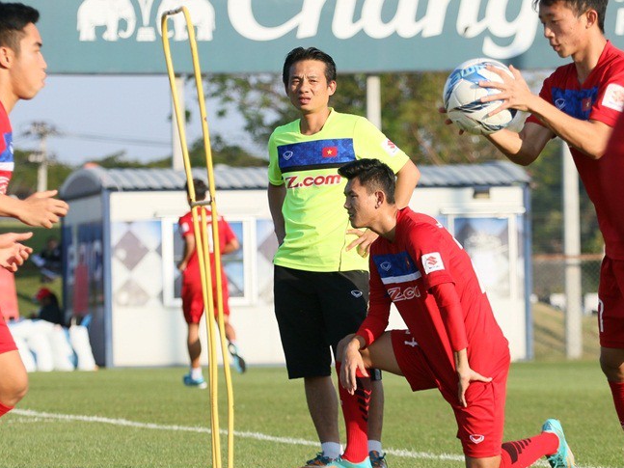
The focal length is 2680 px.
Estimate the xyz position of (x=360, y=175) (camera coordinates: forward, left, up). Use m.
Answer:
(13.85, -0.25, 0.30)

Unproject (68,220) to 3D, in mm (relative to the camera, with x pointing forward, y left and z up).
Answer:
(52187, 4732, 263)

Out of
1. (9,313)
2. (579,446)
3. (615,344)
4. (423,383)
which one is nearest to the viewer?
(615,344)

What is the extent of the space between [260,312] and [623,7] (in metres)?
11.1

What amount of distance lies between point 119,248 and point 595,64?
117 ft

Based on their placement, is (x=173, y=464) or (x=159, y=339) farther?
(x=159, y=339)

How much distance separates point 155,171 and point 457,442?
2936cm

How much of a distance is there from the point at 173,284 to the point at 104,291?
1.19 m

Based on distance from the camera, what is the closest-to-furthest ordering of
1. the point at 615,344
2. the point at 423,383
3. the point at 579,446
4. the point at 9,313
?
the point at 615,344, the point at 423,383, the point at 579,446, the point at 9,313

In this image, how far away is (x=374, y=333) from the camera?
14214 millimetres

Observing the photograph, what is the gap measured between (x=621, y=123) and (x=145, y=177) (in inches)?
1659

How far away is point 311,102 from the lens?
1491 cm

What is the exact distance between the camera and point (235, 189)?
1838 inches

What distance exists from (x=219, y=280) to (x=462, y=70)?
139 cm

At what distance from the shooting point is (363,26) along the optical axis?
51665 millimetres

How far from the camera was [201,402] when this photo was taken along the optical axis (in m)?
26.6

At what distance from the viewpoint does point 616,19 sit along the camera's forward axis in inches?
2083

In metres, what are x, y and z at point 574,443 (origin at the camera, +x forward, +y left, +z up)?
(17.98, -1.76, -1.40)

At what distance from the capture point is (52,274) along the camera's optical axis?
67.8m

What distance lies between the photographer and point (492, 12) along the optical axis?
52.3 metres

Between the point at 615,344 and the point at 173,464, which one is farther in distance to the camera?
the point at 173,464

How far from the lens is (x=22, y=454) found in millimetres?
16722

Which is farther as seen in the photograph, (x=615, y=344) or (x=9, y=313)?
(x=9, y=313)
